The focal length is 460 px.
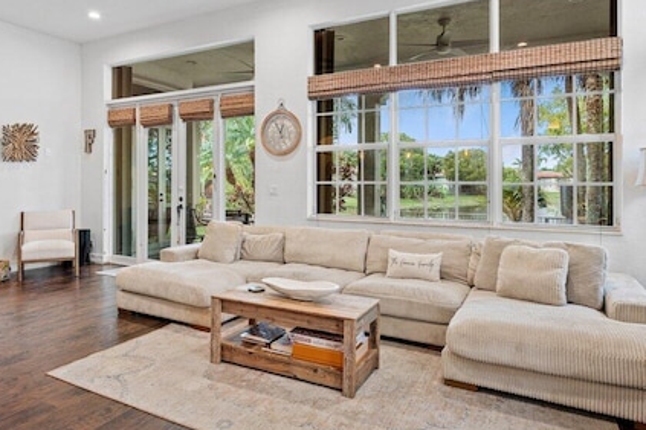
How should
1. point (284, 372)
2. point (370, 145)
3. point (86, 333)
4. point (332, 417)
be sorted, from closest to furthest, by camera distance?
point (332, 417), point (284, 372), point (86, 333), point (370, 145)

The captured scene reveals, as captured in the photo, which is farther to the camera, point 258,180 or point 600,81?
point 258,180

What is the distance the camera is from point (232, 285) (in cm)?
392

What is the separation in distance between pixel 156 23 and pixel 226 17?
1.21 meters

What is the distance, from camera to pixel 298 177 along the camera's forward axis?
523 cm

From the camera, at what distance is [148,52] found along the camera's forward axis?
617 centimetres

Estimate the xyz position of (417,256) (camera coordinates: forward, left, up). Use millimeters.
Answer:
(3980, -782, -344)

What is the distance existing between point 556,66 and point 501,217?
1389 millimetres

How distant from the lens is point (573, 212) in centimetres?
420

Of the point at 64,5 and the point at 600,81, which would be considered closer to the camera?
the point at 600,81

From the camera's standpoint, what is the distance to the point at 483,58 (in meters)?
4.29

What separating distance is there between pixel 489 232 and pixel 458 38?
1.91 m

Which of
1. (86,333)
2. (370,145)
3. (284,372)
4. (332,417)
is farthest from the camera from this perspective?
(370,145)

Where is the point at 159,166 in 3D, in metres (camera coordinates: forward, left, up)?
(6.41, 2.39, 0.71)

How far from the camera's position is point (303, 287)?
3.00 metres

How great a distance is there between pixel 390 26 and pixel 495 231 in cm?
233

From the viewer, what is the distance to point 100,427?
2.28 meters

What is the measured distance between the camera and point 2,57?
18.7 ft

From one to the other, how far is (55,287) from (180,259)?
6.03 ft

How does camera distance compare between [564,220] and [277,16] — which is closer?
[564,220]

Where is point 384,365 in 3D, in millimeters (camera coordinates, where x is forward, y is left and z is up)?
(3188, -395, -1002)

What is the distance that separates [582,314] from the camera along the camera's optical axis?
9.91 feet

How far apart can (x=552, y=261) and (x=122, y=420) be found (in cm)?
292
